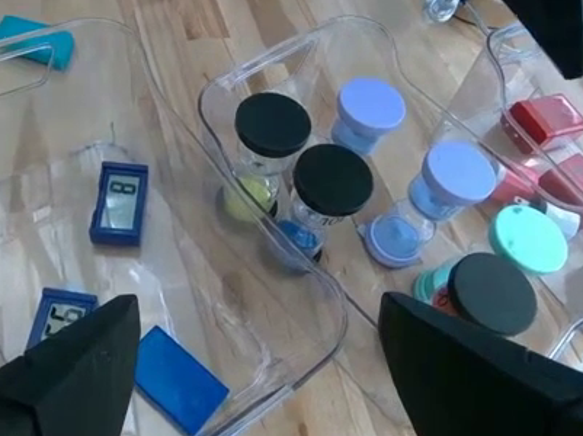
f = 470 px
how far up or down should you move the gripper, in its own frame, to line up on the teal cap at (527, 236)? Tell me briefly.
You'd move 1.6 in down.
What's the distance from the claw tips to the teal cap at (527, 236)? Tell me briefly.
approx 9.0 in
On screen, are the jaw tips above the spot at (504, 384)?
Yes.
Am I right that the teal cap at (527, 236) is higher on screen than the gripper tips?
Yes.
